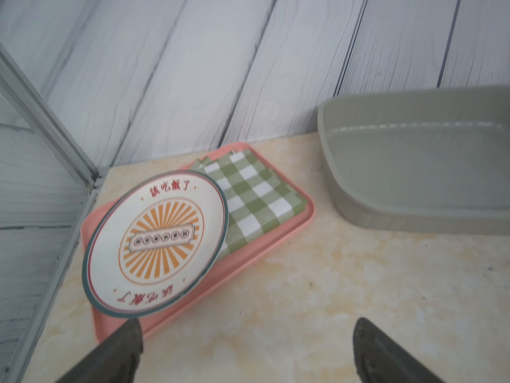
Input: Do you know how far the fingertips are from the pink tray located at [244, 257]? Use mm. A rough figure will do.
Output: 170
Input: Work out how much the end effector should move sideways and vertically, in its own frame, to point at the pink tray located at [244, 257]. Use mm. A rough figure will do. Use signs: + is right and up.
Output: 7, -90
